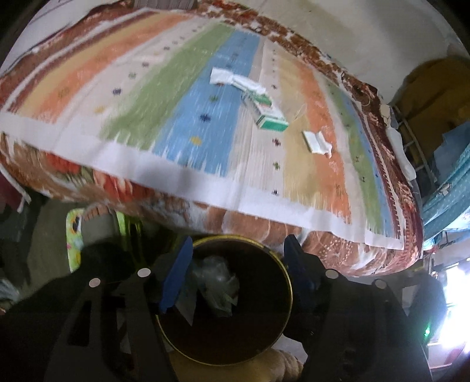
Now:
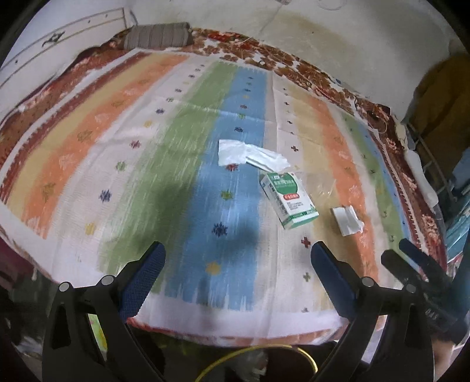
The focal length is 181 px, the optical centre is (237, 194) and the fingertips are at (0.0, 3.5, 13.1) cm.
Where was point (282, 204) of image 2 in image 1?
[257, 108]
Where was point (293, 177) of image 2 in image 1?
[269, 98]
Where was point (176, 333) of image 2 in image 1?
[152, 197]
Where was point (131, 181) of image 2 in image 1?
[139, 84]
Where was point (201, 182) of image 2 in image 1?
[194, 90]
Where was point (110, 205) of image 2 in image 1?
[119, 97]
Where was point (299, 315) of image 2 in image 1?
[269, 196]
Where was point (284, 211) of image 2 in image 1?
[258, 112]
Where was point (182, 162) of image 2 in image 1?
[181, 78]
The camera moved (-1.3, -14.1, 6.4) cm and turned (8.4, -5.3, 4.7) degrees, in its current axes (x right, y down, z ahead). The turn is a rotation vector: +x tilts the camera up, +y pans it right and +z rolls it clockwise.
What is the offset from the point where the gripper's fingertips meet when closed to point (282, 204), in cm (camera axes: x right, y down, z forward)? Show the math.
Match in image 1: (257, 108)
Lens distortion: too large to triangulate
Depth ≈ 28.0 cm
Right of the camera = (x − centre x) × depth / focal length = (282 − 237) × 28.0 / 181 = 7.0 cm
Down from the camera = (y − centre y) × depth / focal length = (204 − 194) × 28.0 / 181 = 1.5 cm
Offset = (right, down, depth) − fingertips = (7.0, 1.5, 28.0) − (0.0, 3.5, 13.1) = (7.0, -2.0, 14.9) cm
Between the fingers? no
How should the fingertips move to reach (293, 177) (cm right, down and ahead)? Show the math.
Match in image 1: (269, 98)
Lens distortion: too large to triangulate
Depth ≈ 33.0 cm
Right of the camera ≈ 10.5 cm
Down from the camera ≈ -3.1 cm
Offset = (right, down, depth) − fingertips = (10.5, -3.1, 33.0) − (0.0, 3.5, 13.1) = (10.5, -6.6, 19.9) cm
Between the fingers? no
